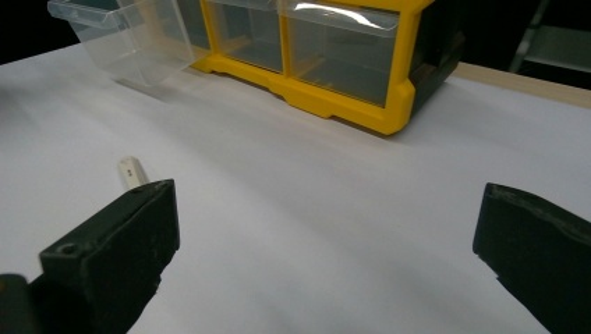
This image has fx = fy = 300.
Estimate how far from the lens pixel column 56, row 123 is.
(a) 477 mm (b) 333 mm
(b)
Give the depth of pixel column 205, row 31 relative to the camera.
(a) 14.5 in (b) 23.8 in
(a)
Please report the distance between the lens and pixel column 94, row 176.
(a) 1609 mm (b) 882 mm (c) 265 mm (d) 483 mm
(c)
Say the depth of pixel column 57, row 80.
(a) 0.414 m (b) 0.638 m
(a)
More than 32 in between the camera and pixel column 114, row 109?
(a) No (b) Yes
(a)
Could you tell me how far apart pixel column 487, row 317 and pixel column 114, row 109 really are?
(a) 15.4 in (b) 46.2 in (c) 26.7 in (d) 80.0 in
(a)
